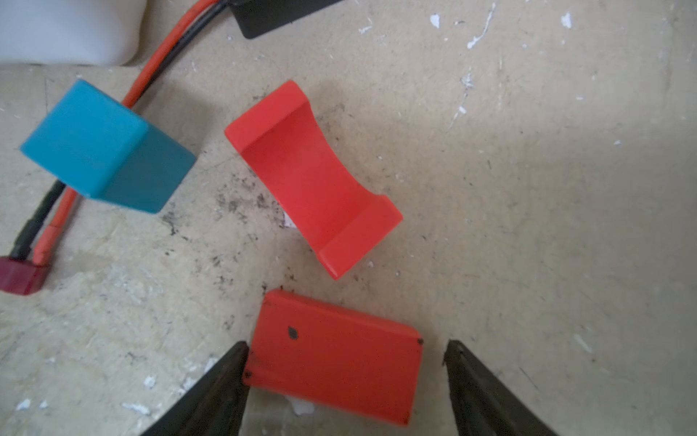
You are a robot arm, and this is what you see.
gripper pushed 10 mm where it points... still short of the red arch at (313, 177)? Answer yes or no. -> yes
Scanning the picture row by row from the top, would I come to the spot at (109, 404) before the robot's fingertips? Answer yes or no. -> no
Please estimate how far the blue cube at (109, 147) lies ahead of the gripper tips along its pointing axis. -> about 2.1 cm
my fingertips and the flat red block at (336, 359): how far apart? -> about 1.1 cm
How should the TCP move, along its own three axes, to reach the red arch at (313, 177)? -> left: 1.2 cm / up: 5.6 cm / forward: 3.2 cm
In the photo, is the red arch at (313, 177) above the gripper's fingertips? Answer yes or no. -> yes
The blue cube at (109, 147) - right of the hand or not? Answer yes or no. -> no
